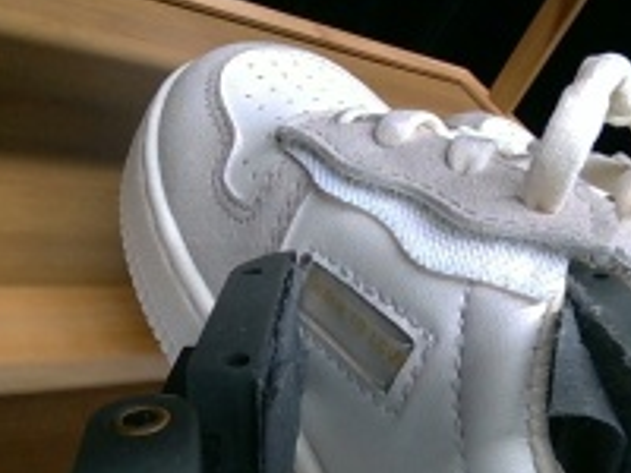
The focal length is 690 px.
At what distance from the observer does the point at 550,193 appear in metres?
0.103

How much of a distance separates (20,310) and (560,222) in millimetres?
112

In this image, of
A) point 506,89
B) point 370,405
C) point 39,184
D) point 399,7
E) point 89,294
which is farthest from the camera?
point 399,7

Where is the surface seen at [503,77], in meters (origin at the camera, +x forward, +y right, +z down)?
(0.414, 0.114, -0.096)

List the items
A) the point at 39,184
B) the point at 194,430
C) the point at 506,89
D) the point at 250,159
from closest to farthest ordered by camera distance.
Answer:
the point at 194,430 < the point at 250,159 < the point at 39,184 < the point at 506,89

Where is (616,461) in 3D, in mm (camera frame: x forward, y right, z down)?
(74, 34, 26)

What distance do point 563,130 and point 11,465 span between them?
302mm

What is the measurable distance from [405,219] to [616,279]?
0.107 ft

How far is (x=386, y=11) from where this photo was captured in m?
1.475

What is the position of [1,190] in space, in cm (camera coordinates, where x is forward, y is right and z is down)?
(17.9, -7.9, -1.1)

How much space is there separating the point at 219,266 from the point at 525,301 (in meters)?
0.056

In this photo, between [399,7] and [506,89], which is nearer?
[506,89]

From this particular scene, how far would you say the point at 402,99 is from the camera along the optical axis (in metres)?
0.385

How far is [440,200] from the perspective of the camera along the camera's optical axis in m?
0.105

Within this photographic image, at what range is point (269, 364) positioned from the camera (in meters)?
0.080

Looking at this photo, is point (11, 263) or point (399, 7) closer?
point (11, 263)

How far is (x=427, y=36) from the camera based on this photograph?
145.5 cm

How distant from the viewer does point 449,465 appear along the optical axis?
0.285 ft

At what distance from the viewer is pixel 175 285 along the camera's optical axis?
127 millimetres

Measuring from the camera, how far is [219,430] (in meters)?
0.075

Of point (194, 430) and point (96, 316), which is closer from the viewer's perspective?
point (194, 430)

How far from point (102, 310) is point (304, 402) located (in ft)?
0.242

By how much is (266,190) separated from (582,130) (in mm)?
56
